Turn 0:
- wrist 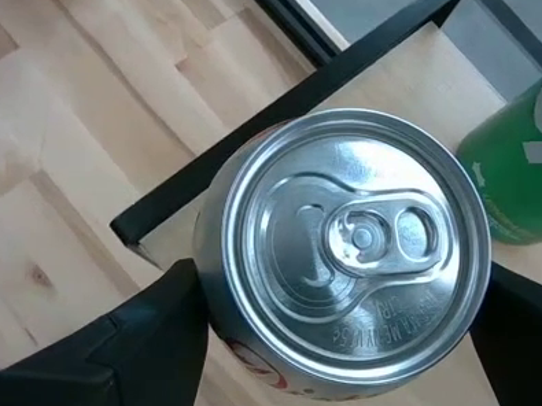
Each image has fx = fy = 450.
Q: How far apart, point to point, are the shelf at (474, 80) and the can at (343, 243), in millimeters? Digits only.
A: 197
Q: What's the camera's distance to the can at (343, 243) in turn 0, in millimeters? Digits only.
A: 83
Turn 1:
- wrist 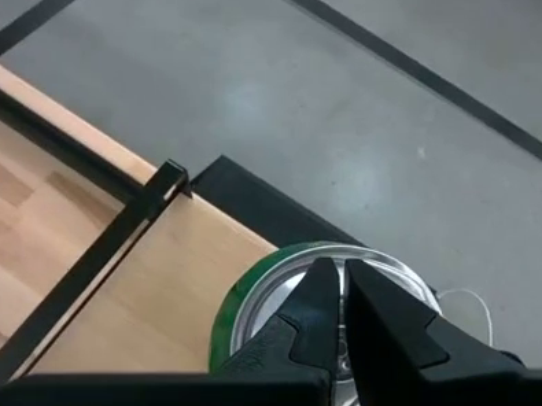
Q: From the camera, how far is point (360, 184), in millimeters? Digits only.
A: 1378
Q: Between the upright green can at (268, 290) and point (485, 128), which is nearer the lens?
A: upright green can at (268, 290)
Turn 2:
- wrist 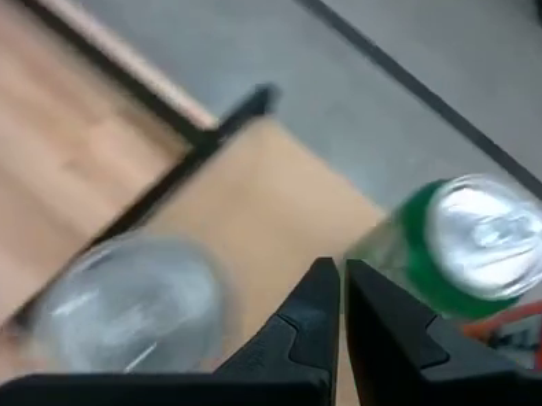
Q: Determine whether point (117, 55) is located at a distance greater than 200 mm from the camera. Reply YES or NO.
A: YES
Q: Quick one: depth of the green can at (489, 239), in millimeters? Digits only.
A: 176
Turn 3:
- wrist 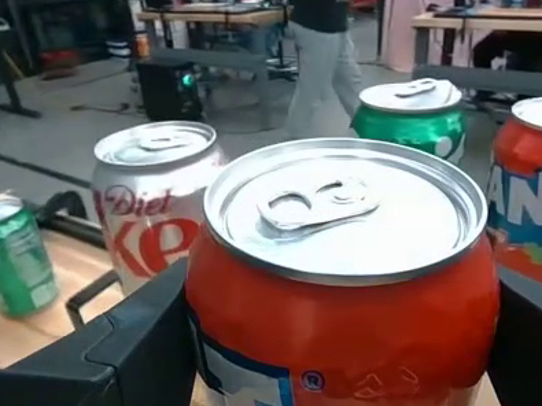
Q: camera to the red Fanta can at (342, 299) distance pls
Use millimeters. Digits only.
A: 66
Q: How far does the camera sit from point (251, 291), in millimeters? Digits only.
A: 71
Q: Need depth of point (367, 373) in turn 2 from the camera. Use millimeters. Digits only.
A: 81
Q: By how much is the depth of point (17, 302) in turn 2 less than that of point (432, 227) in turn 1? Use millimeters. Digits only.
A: 954
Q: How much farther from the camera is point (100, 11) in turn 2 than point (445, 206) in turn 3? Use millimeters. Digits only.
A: 1471
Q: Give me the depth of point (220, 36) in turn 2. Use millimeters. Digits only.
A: 1594
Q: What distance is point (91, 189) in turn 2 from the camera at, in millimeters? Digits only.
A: 434
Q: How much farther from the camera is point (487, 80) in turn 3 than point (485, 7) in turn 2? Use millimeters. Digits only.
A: 471
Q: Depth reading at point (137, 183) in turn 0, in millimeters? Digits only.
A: 357
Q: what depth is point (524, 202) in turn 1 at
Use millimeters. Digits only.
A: 1396
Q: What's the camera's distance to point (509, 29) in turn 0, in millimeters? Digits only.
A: 1427
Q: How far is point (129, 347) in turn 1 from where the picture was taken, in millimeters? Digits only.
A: 222
